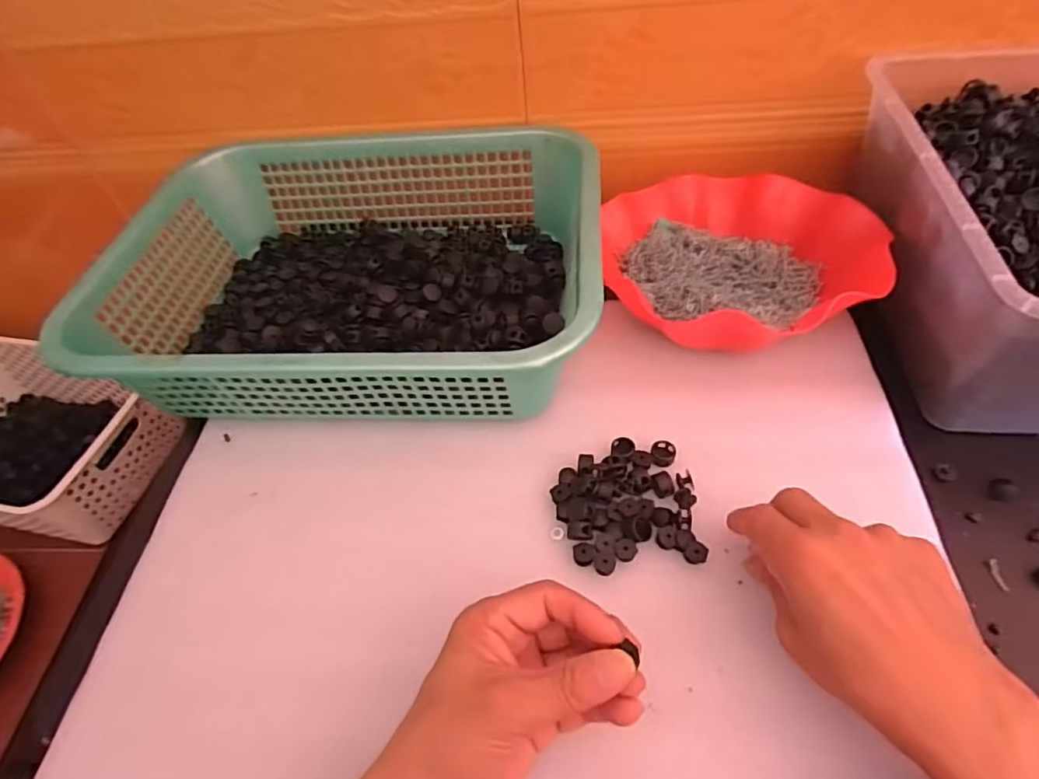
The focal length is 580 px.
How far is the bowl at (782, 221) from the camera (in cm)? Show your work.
Edge pixels: (602, 265), (894, 259)
Actual span ≈ 24.0 cm
Span in the image = √((894 − 602)² + (265 − 259)²) = 292 px
Distance from the camera = focal length × actual span ÷ span in the image = 580 × 24.0 ÷ 292 = 47.7 cm
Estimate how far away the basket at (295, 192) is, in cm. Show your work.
Edge pixels: (41, 324), (597, 321)
Actual span ≈ 46.2 cm
Span in the image = √((597 − 41)² + (324 − 321)²) = 556 px
Distance from the camera = focal length × actual span ÷ span in the image = 580 × 46.2 ÷ 556 = 48.2 cm
